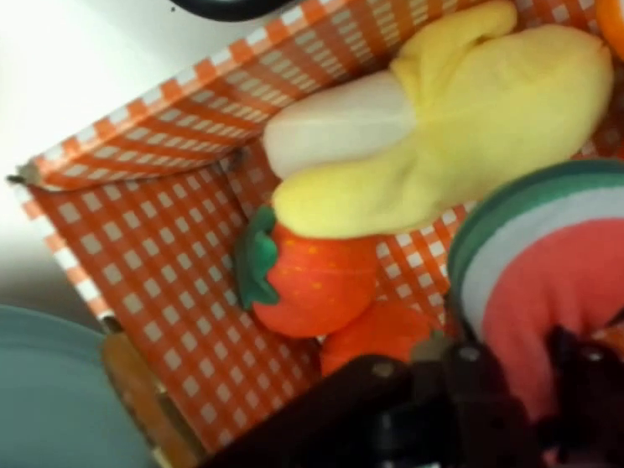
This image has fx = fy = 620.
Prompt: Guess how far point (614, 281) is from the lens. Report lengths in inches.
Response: The camera is 5.1 inches from point (614, 281).

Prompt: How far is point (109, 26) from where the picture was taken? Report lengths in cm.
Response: 26.4 centimeters, roughly.

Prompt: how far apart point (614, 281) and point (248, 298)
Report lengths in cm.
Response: Somewhere around 13.4 centimeters.

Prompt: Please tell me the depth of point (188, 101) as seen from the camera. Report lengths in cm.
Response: Depth: 17.1 centimeters.

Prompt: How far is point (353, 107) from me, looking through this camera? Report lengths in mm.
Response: Point (353, 107) sits about 206 millimeters away.

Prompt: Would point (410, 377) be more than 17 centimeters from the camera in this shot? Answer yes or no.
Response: no

